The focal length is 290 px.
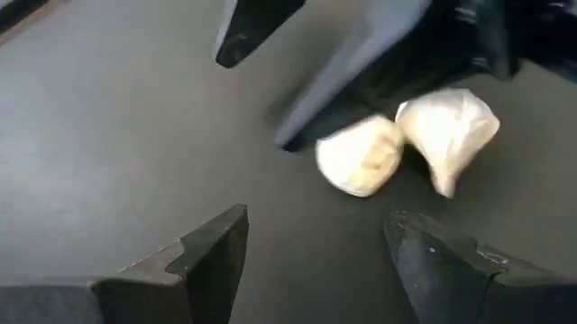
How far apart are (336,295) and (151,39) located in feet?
0.723

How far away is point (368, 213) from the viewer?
12.3cm

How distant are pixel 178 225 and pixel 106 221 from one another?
42 mm

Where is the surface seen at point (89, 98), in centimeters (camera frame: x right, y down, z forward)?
(-14.0, -4.6, 20.1)

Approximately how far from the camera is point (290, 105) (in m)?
0.160

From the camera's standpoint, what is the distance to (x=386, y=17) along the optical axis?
81mm

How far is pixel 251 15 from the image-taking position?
0.151m

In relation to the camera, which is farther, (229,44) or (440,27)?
(229,44)

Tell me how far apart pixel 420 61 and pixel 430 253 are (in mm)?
59

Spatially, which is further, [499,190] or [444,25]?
[499,190]

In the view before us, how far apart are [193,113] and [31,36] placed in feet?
0.714

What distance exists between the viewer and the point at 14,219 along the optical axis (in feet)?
0.533

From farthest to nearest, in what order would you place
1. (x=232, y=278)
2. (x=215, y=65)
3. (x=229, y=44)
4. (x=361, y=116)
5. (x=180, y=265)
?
(x=215, y=65) → (x=229, y=44) → (x=361, y=116) → (x=232, y=278) → (x=180, y=265)

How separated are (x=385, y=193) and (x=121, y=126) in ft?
0.526

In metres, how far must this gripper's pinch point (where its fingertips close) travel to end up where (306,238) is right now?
0.019

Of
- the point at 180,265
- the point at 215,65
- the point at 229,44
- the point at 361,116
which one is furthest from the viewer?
the point at 215,65

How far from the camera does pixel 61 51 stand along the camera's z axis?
0.786 ft

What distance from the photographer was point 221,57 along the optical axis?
155 mm

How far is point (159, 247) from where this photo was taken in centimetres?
13.6

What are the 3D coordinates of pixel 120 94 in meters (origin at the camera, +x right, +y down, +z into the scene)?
(-0.116, -0.048, 0.197)

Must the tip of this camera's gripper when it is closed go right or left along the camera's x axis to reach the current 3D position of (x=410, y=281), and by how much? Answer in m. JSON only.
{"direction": "right", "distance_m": 0.026}

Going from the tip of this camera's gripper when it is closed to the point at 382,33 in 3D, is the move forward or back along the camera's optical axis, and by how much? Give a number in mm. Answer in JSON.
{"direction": "back", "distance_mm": 26}

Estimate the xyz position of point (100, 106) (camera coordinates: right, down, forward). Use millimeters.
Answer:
(-128, -39, 195)

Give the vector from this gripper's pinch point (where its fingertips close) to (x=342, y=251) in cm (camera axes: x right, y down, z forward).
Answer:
(1.0, 1.6, 0.8)

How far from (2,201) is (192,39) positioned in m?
0.155

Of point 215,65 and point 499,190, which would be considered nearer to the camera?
point 499,190

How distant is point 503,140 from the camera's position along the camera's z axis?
0.125 metres
